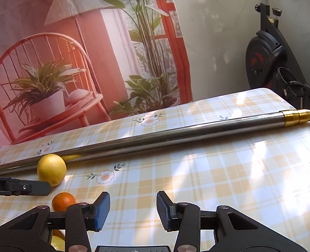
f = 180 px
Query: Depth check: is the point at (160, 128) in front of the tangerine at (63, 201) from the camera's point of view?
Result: No
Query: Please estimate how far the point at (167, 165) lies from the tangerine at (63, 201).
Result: 6.5 in
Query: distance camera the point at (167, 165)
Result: 11.0 in
